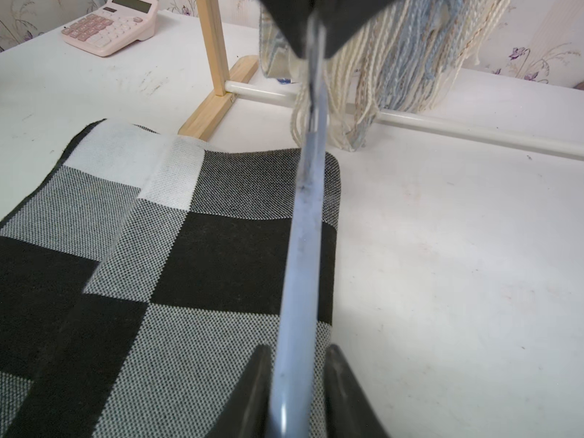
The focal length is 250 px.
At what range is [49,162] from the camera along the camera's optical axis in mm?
270

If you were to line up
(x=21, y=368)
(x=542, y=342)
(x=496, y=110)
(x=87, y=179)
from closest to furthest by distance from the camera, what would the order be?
(x=21, y=368) < (x=542, y=342) < (x=87, y=179) < (x=496, y=110)

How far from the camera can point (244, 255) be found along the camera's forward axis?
201mm

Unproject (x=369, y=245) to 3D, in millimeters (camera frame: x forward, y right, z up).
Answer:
(220, 70, -22)

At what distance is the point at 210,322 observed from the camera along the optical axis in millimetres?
171

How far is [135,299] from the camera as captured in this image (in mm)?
179

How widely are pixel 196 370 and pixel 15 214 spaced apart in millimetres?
212

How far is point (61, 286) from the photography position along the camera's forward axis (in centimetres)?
18.4

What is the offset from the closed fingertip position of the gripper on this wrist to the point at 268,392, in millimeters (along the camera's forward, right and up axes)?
(-24, -8, 3)

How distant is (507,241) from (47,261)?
397 mm

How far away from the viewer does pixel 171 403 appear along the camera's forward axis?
5.75 inches

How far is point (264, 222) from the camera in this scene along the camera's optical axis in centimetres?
21.7

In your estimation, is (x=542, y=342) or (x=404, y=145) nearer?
(x=542, y=342)

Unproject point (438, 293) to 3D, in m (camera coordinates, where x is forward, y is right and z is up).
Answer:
(0.198, 0.118, -0.056)

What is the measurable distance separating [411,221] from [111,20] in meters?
0.582

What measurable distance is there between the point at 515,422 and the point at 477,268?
101 mm

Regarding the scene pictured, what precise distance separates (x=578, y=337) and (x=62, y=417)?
1.147ft

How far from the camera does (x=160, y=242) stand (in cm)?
20.6

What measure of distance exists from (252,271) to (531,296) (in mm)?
228

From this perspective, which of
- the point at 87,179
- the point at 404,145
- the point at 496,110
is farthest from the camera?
the point at 496,110

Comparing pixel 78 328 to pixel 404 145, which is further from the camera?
pixel 404 145

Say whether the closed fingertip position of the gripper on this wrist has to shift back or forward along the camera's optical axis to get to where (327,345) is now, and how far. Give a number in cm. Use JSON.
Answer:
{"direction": "forward", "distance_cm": 6.1}

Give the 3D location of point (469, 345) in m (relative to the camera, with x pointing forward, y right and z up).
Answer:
(0.178, 0.129, -0.086)

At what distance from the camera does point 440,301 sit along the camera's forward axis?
195 mm

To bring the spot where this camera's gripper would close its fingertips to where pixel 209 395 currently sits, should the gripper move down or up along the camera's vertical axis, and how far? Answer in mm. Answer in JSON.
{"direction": "down", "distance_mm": 50}

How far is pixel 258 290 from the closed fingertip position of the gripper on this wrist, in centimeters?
9.4

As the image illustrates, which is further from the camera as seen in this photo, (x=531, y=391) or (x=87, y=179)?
(x=87, y=179)
